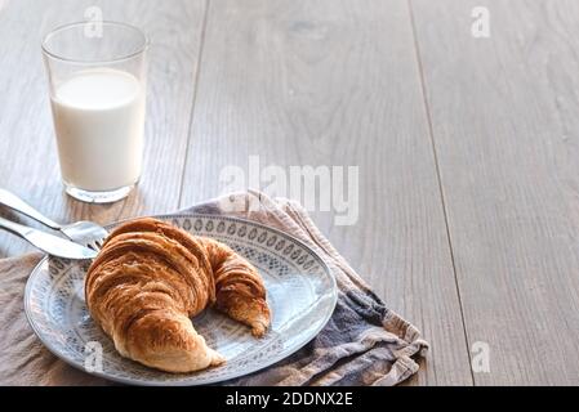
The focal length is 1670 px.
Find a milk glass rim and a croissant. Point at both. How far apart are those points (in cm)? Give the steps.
Milk glass rim: at (89, 61), depth ≈ 126.8 cm
Croissant: at (169, 294), depth ≈ 106.9 cm
Offset in the image plane ≈ 18.3 cm
Depth offset = 126.8 - 106.9 = 19.9 cm
Total distance = sqrt(offset in the image plane^2 + depth offset^2) = sqrt(18.3^2 + 19.9^2) = 27.0 cm
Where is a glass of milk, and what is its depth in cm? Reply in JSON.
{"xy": [97, 106], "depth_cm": 126.4}
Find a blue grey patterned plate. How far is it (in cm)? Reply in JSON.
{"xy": [226, 335], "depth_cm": 109.5}
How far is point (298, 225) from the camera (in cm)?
122.9
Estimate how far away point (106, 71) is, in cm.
126.5
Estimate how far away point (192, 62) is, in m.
1.50
